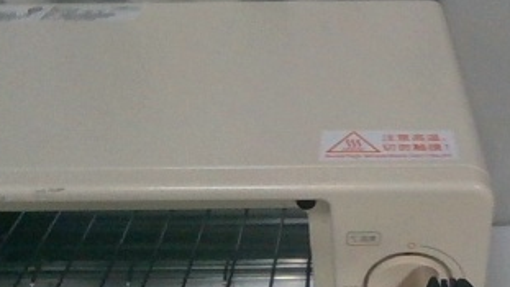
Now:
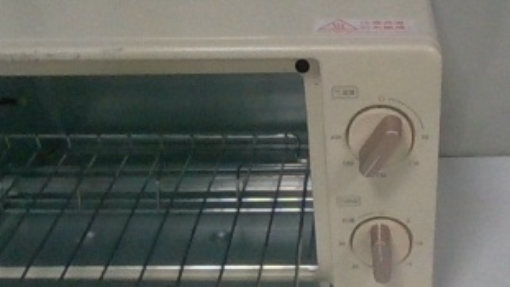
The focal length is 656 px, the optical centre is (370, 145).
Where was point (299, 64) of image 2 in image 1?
[302, 202]
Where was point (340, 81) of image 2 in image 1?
[357, 225]
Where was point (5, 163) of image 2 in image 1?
out of view
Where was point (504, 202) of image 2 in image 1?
out of view
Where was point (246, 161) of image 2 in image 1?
[229, 257]
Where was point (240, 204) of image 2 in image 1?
out of view
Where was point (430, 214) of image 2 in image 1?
out of view
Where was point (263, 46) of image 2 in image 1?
[252, 181]
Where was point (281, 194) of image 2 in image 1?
out of view
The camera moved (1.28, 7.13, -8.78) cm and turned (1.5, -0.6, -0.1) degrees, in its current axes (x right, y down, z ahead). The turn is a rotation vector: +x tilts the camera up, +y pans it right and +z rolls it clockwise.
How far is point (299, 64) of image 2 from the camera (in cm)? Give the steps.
Match in image 1: (302, 202)
Lens distortion: small
Without the rotation = (302, 202) rotated by (-1.5, 0.6, 0.1) degrees = (309, 219)
Disparity in y = 219 − 64 = 155 px
Pixels from centre = 219 − 145 = 74 px
Depth = (focal length × move down − pixels from centre × move ahead) ÷ disparity = (656 × 7.13 − 74 × (-8.78)) ÷ 155 = (4677.28 − (-649.72)) ÷ 155 = 5327 ÷ 155 = 34.4 cm
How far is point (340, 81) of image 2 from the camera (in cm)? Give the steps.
Match in image 1: (357, 225)
Lens distortion: small
Without the rotation = (357, 225) rotated by (-1.5, 0.6, 0.1) degrees = (364, 242)
Disparity in y = 242 − 81 = 161 px
Pixels from centre = 242 − 145 = 97 px
Depth = (focal length × move down − pixels from centre × move ahead) ÷ disparity = (656 × 7.13 − 97 × (-8.78)) ÷ 161 = (4677.28 − (-851.66)) ÷ 161 = 5528.94 ÷ 161 = 34.3 cm
